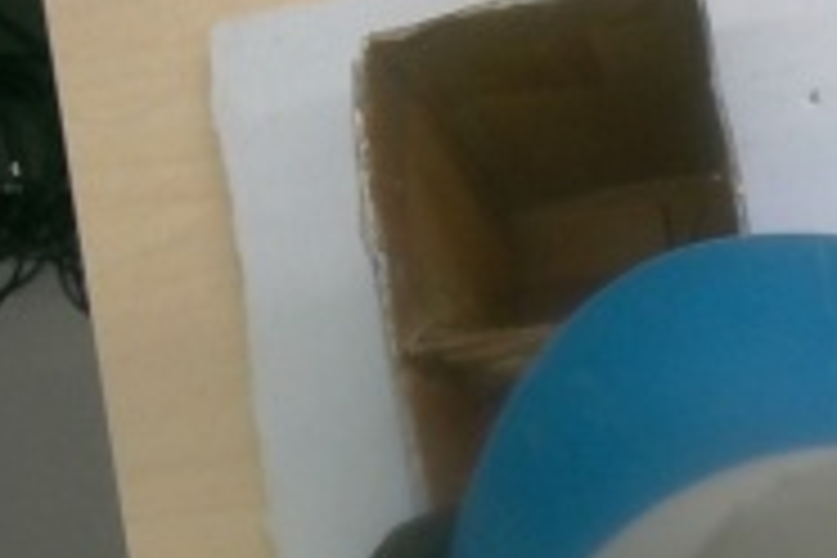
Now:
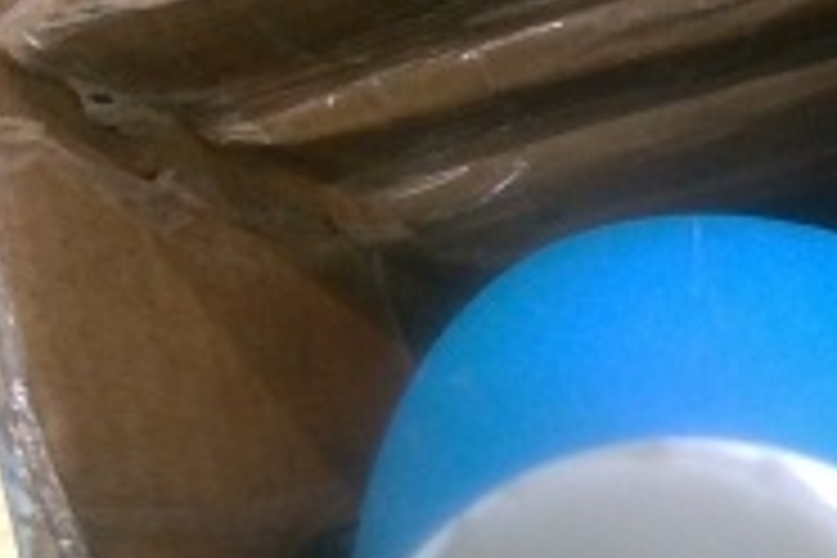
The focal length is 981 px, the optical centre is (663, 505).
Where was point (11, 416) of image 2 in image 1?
[409, 448]
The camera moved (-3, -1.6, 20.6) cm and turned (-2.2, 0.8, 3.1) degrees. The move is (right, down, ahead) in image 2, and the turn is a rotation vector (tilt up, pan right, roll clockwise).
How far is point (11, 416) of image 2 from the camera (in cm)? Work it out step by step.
In image 1: (409, 448)
Lens distortion: small
With the camera's turn undone = (409, 448) rotated by (2.2, -0.8, -3.1) degrees = (390, 424)
Disparity in x = 390 - 11 = 379 px
Pixels from centre = 390 - 663 = -273 px
Depth = (focal length * move right - pixels from centre * move ahead) / disparity = (981 * (-3) - (-273) * 20.6) / 379 = (-2943 - (-5623.8)) / 379 = 2680.8 / 379 = 7.1 cm
